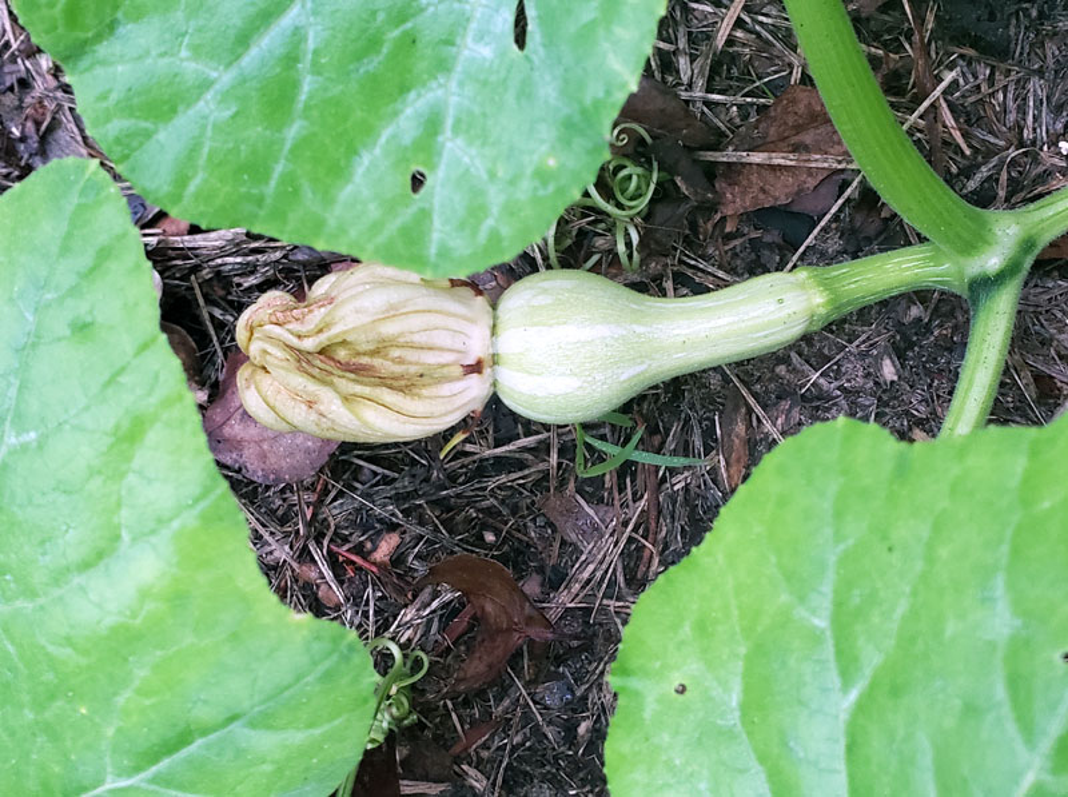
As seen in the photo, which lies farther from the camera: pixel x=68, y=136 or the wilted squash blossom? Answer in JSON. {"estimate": "pixel x=68, y=136"}
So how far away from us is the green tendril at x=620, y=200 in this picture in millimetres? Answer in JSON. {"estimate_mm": 451}
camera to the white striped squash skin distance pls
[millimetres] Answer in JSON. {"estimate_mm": 401}
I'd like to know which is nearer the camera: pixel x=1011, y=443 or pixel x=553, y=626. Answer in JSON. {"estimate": "pixel x=1011, y=443"}
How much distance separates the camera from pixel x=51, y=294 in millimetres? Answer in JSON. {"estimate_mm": 343}
